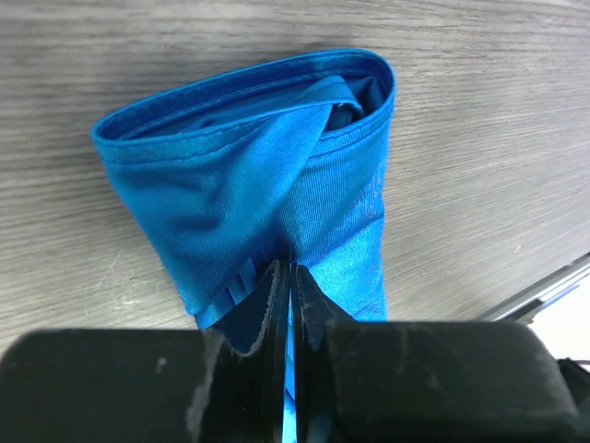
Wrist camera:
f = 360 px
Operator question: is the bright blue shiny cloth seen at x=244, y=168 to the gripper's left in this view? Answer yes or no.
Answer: Yes
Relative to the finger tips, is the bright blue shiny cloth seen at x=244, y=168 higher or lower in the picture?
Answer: Higher
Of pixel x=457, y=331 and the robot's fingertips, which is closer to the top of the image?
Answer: The robot's fingertips
